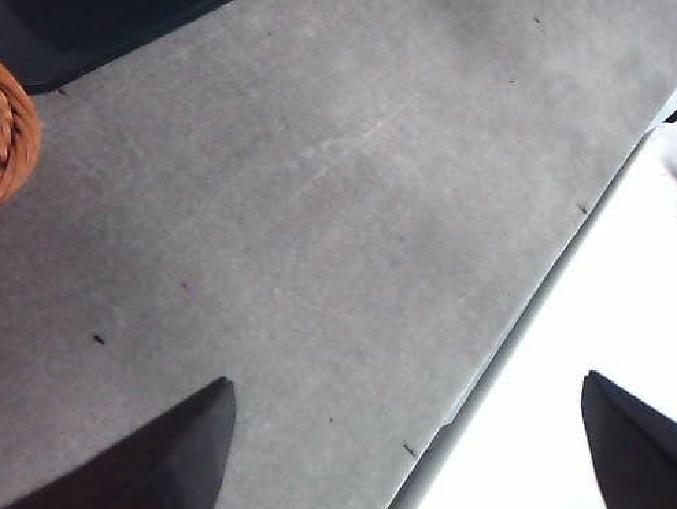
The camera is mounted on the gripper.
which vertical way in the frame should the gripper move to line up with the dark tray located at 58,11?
Up
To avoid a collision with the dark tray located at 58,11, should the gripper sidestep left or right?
Right
